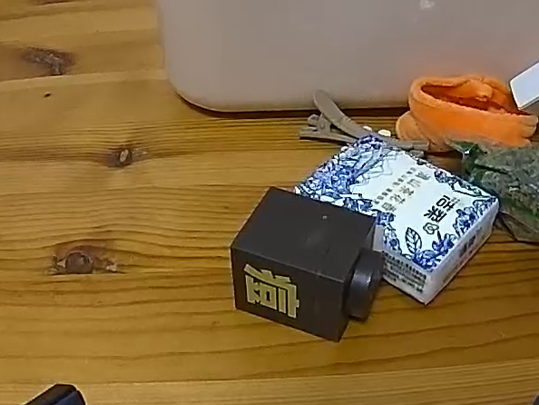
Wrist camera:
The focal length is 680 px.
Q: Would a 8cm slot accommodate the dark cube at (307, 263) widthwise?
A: yes
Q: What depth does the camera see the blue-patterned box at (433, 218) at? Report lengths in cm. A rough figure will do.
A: approximately 24cm
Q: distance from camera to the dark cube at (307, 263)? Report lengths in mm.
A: approximately 209mm
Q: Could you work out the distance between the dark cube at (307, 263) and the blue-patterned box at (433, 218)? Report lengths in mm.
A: approximately 55mm
